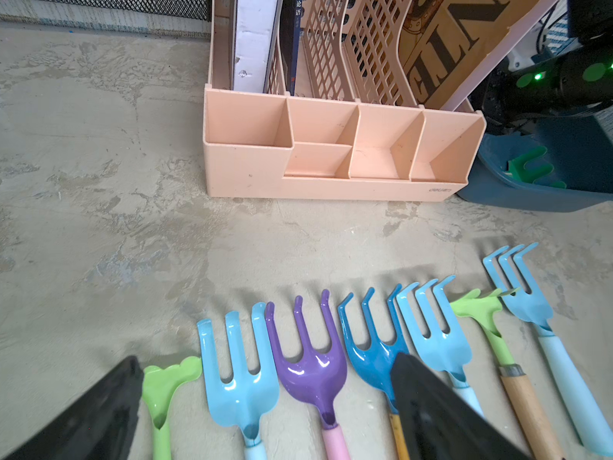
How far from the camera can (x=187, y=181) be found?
29.4cm

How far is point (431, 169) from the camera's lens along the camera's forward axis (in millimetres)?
399

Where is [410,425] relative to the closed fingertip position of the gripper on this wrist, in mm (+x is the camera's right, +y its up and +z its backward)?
(48, -15, 0)

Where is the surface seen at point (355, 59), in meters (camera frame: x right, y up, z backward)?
(0.081, 0.272, -0.446)

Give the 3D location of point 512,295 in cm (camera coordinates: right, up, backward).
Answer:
(25.5, -7.6, -36.4)

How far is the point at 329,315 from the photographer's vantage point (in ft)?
0.915

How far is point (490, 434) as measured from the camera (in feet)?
0.225

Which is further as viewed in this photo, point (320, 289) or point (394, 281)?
point (394, 281)

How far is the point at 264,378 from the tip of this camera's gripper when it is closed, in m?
0.164

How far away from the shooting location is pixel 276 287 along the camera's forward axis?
0.278 metres

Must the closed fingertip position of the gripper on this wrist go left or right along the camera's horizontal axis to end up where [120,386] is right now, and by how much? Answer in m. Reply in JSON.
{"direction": "left", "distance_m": 0.045}

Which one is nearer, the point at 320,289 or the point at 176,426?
the point at 176,426

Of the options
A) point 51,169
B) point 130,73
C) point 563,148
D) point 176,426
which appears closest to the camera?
point 176,426

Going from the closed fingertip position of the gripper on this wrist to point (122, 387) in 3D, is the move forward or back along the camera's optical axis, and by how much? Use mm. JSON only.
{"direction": "back", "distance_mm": 20}

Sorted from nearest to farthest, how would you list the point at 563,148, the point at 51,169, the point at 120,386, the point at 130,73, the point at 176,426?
the point at 120,386 < the point at 176,426 < the point at 51,169 < the point at 130,73 < the point at 563,148

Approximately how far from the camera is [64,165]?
25.9 centimetres

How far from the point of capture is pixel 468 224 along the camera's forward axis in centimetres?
39.0

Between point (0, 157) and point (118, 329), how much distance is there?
0.765 feet

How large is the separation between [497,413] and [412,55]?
1.299 ft

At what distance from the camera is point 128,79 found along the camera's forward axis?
1.077ft

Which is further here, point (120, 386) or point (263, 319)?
point (263, 319)

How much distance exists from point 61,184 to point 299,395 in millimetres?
324

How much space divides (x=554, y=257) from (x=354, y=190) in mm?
310

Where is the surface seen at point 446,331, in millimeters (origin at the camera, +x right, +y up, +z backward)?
(154, -106, -315)

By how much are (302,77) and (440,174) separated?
0.250 meters

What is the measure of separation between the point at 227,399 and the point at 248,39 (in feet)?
1.101

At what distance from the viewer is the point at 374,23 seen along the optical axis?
385 mm
